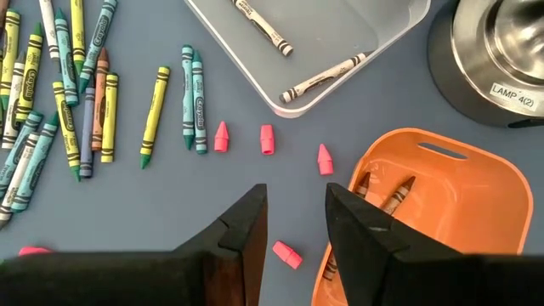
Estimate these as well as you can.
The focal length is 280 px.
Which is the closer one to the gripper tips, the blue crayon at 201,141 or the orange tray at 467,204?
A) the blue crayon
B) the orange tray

A

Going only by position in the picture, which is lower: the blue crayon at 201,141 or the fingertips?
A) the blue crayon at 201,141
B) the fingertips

B

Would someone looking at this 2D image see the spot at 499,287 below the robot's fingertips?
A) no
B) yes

B

